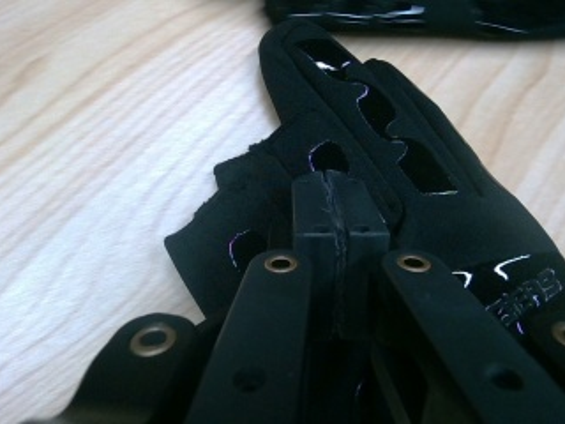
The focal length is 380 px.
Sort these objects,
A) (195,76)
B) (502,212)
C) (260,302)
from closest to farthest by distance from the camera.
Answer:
(260,302) < (502,212) < (195,76)

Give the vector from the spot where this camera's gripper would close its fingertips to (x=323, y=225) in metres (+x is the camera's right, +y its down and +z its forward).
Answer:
(-0.005, 0.001, -0.026)

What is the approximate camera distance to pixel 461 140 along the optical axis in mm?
118

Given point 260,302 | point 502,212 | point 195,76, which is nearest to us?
point 260,302

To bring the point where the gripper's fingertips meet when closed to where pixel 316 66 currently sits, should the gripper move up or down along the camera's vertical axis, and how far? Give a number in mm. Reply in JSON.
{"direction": "up", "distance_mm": 50}

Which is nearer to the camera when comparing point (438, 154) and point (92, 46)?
point (438, 154)

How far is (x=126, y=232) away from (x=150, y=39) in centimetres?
7.1

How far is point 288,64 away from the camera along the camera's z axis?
12.5cm

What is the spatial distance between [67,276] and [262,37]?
101 mm

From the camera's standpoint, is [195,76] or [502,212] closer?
[502,212]

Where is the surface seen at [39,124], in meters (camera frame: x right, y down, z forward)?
(-0.075, -0.027, 0.122)

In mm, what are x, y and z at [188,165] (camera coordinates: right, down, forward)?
(-29, -15, 122)

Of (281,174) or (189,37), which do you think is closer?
(281,174)

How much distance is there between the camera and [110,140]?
0.401ft

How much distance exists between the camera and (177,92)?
0.429 feet

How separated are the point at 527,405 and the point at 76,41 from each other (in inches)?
6.18

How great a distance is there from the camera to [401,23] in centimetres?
14.7

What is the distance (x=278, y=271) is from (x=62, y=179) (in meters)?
0.08

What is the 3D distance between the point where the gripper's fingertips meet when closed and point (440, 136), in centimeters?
4.4

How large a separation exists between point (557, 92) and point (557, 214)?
5.5 cm

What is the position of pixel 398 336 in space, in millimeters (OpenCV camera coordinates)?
(21, 22, 68)

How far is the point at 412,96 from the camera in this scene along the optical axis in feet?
0.41

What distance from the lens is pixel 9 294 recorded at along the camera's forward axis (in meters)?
0.10

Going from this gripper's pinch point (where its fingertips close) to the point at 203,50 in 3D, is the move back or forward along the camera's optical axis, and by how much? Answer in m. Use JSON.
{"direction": "forward", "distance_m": 0.027}

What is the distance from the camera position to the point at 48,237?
0.11m

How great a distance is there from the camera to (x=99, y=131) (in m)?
0.12

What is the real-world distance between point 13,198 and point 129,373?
85mm
